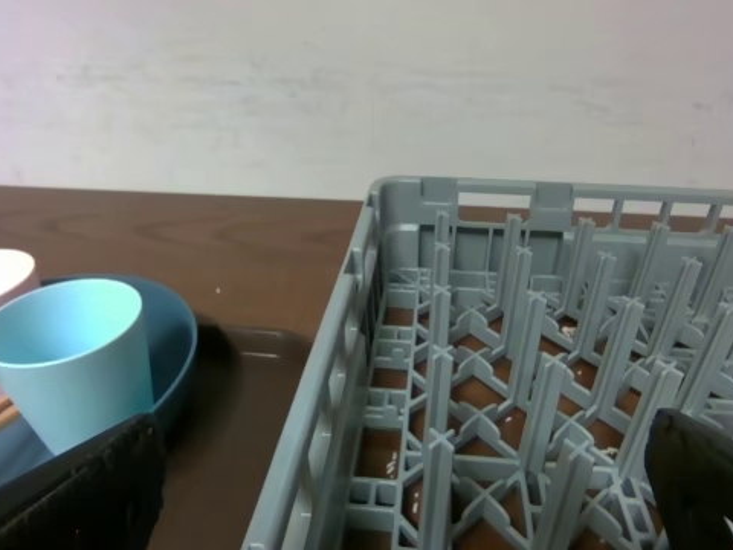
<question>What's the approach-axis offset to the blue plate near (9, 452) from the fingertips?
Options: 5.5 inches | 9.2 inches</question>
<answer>5.5 inches</answer>
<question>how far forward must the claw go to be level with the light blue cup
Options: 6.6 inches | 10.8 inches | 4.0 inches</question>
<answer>6.6 inches</answer>
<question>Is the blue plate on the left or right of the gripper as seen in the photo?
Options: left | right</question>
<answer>left</answer>
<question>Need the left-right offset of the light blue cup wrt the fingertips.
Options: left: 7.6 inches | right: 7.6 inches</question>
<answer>left: 7.6 inches</answer>
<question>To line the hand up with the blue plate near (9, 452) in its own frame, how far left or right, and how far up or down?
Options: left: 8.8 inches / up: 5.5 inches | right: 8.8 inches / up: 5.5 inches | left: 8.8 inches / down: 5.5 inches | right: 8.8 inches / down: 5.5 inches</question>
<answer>left: 8.8 inches / down: 5.5 inches</answer>
